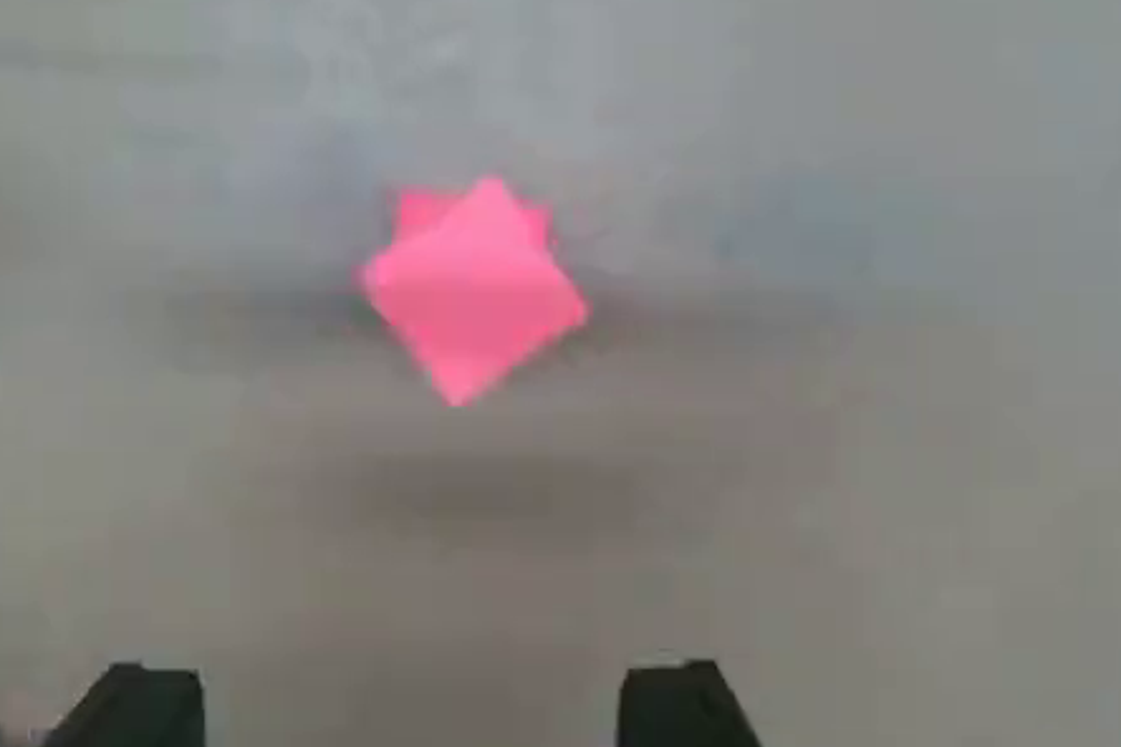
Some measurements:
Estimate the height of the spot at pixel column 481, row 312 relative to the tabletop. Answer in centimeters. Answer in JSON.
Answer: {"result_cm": 12.5}
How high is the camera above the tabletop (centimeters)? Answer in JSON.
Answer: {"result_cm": 46.7}
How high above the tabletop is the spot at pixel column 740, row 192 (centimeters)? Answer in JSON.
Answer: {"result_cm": 0.0}
